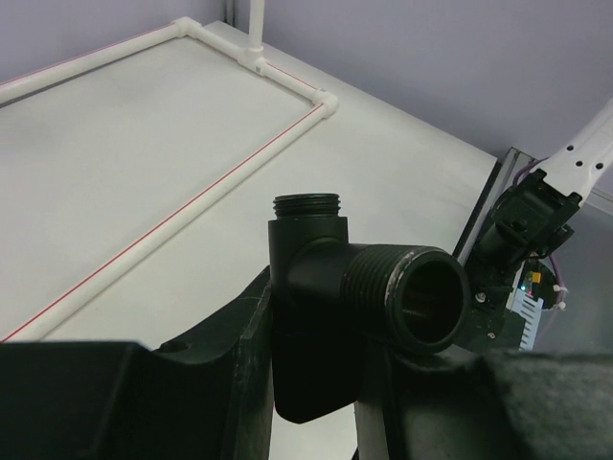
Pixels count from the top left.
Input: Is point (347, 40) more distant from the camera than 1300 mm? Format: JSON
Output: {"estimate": false}
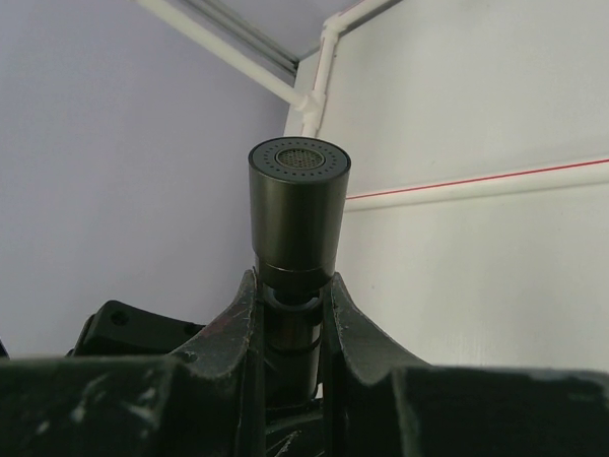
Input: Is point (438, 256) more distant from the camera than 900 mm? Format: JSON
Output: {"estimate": false}
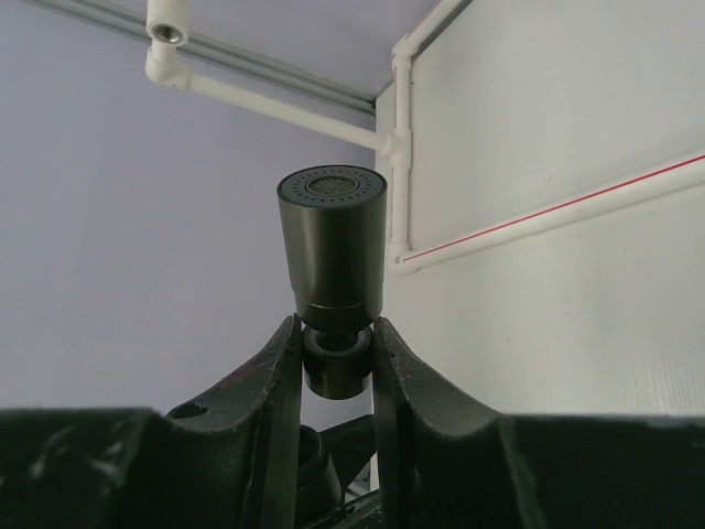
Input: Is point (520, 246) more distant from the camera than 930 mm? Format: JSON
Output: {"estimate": false}
